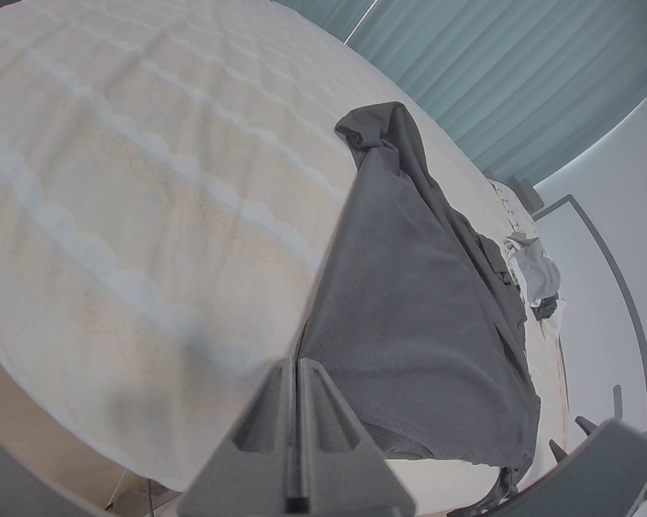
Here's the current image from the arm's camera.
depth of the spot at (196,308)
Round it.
4 inches
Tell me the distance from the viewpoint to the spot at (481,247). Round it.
15 inches
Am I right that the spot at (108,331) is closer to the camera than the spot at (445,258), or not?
yes
